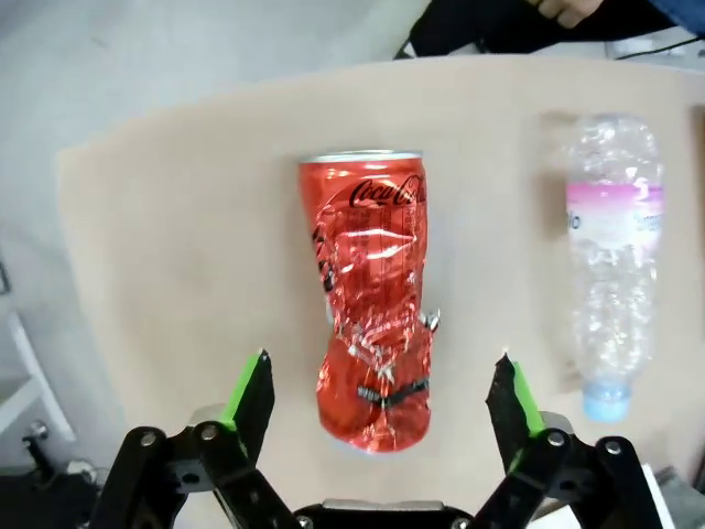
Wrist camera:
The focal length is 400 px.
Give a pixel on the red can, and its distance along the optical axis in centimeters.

x=368, y=341, 15.4 centimetres

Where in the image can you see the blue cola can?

blue cola can not visible

